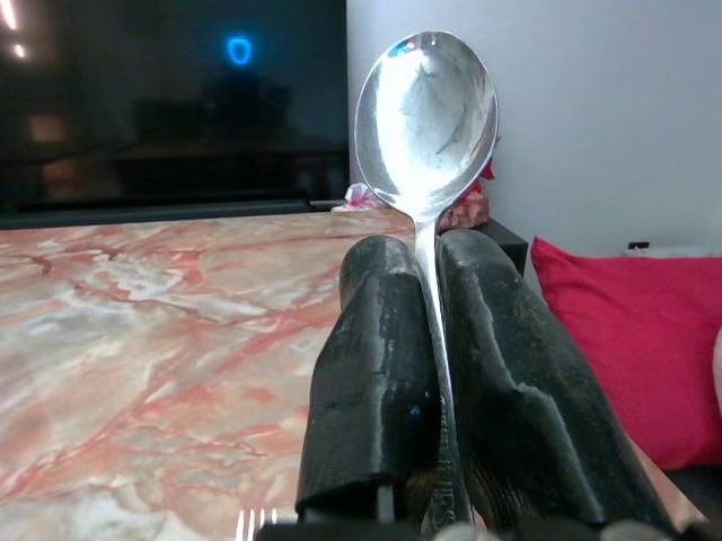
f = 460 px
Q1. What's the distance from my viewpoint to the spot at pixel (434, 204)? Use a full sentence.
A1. Judging by eye, the spot at pixel (434, 204) is 4.5 in from the camera.

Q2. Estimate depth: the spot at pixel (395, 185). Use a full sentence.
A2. The range from the camera to the spot at pixel (395, 185) is 4.7 in.

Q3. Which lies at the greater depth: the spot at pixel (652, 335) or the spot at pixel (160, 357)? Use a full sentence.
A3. Of the spot at pixel (652, 335) and the spot at pixel (160, 357), the one sitting further away is the spot at pixel (652, 335).

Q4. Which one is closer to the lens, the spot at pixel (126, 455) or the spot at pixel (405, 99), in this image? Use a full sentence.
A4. Comparing the spot at pixel (126, 455) and the spot at pixel (405, 99), the smaller distance from the camera belongs to the spot at pixel (405, 99).

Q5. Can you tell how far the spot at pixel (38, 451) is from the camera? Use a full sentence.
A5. Relative to the camera, the spot at pixel (38, 451) sits at a depth of 12.4 in.

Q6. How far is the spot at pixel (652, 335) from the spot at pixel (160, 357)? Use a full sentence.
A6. The direct distance between the spot at pixel (652, 335) and the spot at pixel (160, 357) works out to 26.1 in.

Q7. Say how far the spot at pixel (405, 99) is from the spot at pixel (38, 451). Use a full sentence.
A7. The distance separating the spot at pixel (405, 99) and the spot at pixel (38, 451) is roughly 13.8 in.

